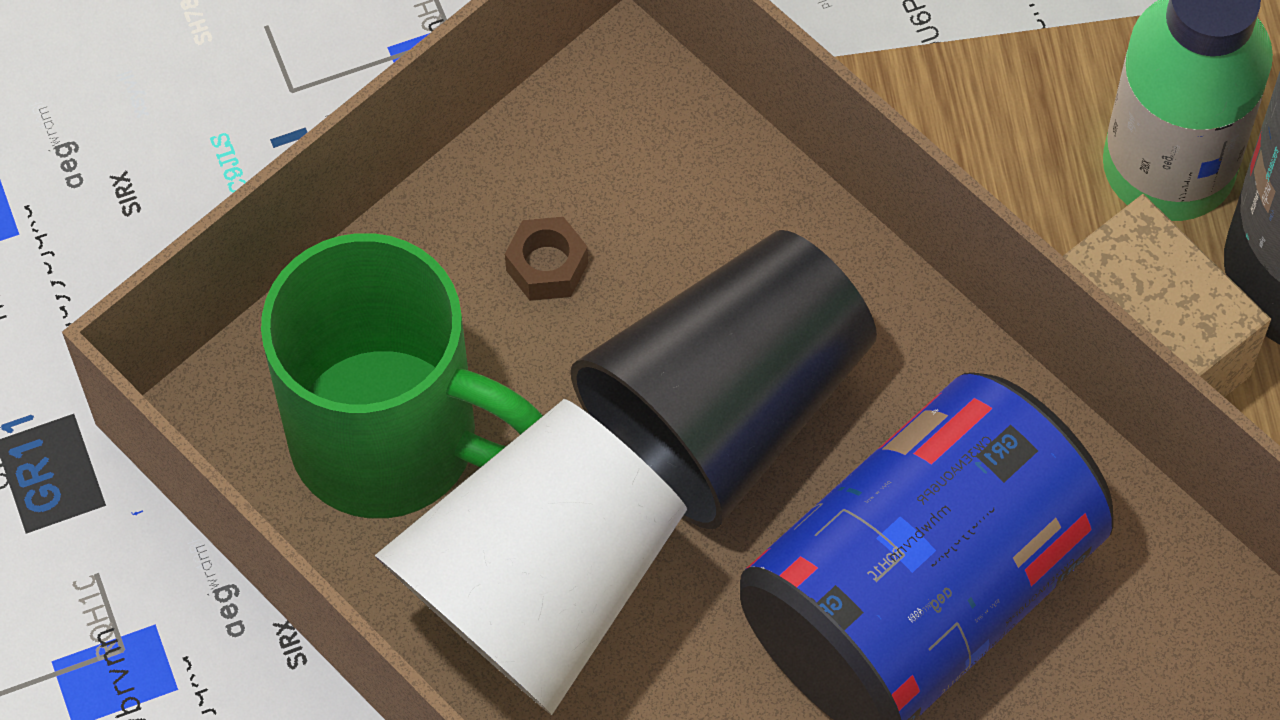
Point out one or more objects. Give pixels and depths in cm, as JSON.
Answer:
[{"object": "can", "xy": [928, 552], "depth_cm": 109.3}, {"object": "mug", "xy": [370, 351], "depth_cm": 120.1}]

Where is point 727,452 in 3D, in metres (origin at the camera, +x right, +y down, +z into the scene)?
(0.029, 0.031, 1.124)

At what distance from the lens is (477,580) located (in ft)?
3.498

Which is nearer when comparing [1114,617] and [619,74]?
[1114,617]

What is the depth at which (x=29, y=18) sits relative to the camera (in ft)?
4.168

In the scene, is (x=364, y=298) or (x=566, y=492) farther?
(x=364, y=298)

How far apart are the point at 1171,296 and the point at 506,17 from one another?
254 mm

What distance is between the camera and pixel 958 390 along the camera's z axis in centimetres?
113.1

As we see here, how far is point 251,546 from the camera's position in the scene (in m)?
1.126

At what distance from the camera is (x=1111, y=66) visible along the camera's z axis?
125.8 centimetres

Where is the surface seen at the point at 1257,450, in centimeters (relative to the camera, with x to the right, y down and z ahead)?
(20.3, 3.0, 111.5)

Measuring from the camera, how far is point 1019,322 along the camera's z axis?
119.3 cm

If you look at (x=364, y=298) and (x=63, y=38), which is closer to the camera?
(x=364, y=298)

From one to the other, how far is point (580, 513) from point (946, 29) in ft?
0.949

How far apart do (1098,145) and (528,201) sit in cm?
21.0

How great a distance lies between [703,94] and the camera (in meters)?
1.251

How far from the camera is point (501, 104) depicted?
125.0 cm

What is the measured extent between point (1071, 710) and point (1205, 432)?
10.4 centimetres
